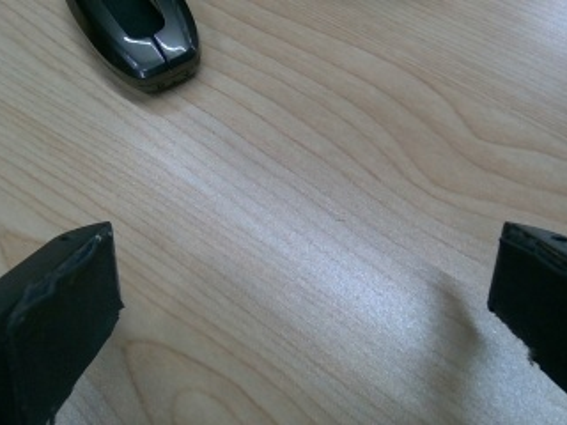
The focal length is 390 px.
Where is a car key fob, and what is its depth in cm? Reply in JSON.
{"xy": [140, 30], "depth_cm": 13.7}
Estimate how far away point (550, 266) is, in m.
0.070
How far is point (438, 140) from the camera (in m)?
0.130
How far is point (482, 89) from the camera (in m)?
0.138
